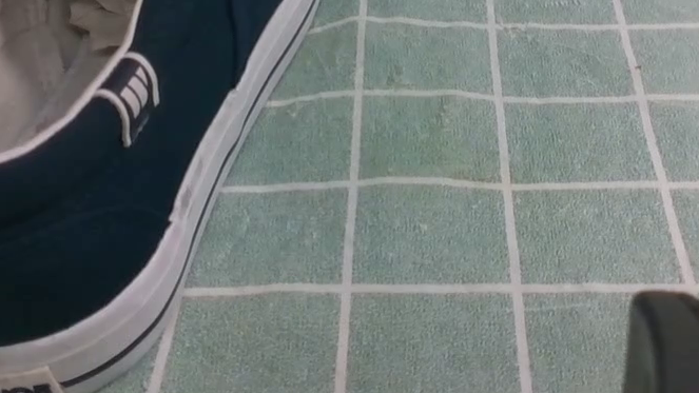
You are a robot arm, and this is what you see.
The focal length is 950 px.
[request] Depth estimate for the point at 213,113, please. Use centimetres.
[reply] 28.5 centimetres
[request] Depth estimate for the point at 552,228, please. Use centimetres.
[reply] 28.2 centimetres
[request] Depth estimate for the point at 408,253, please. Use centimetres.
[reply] 27.9 centimetres
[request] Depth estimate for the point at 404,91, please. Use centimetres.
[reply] 32.6 centimetres
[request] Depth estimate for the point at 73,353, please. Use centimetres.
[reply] 24.0 centimetres
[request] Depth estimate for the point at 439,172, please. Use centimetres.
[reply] 29.9 centimetres
